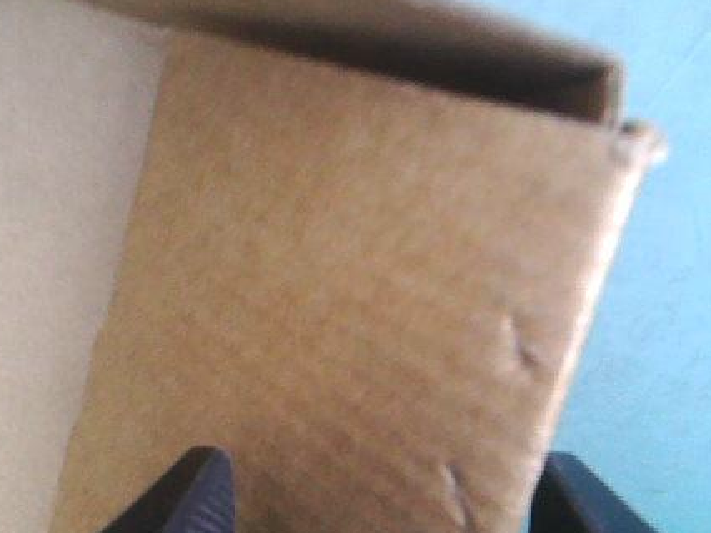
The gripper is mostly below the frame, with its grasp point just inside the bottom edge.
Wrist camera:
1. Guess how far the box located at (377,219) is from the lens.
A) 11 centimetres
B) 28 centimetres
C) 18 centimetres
A)
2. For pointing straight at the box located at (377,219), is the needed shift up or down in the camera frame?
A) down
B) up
B)
